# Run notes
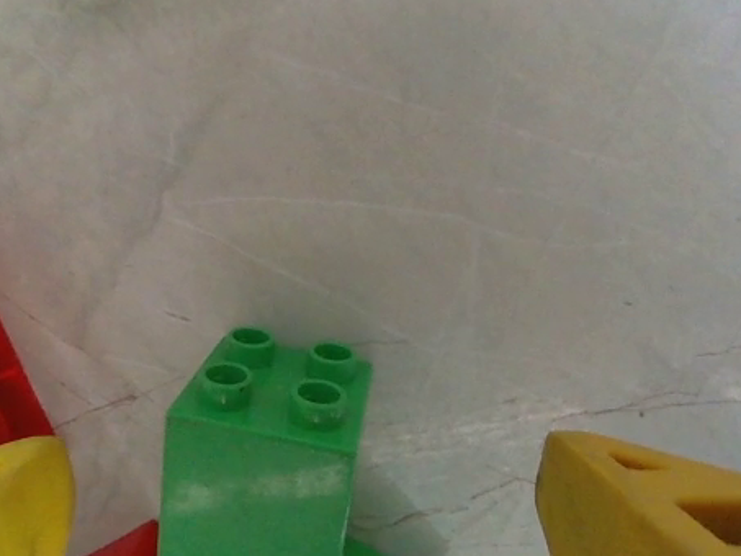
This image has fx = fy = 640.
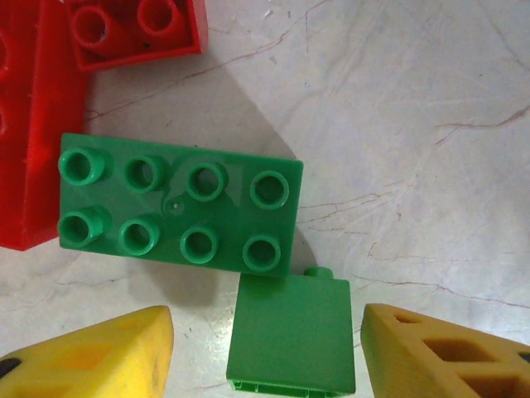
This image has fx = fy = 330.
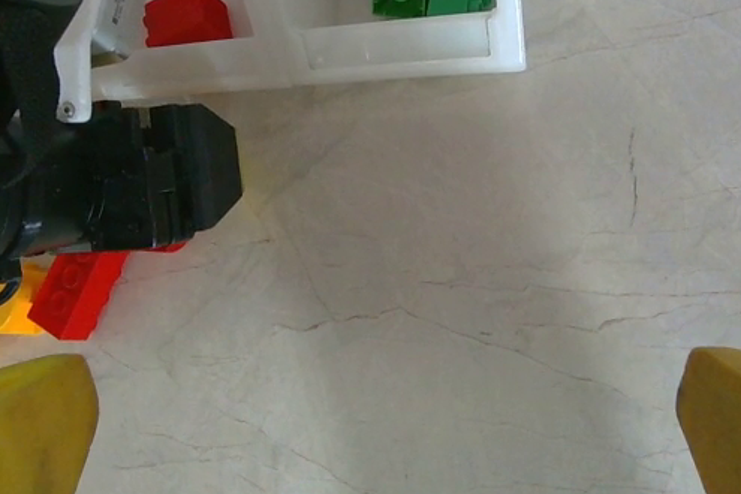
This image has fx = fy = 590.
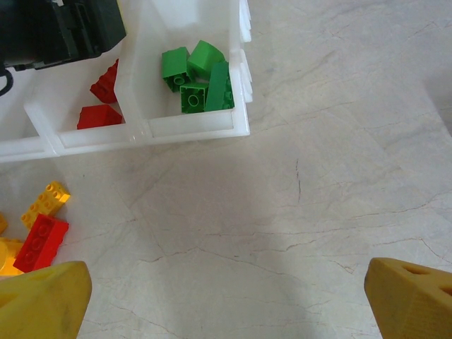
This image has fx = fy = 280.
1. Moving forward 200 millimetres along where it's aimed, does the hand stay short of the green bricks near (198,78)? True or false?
true
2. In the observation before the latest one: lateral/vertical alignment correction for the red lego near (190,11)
left by 110 millimetres, then up by 1 millimetre
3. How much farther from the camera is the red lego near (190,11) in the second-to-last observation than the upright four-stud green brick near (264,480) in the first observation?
236 millimetres
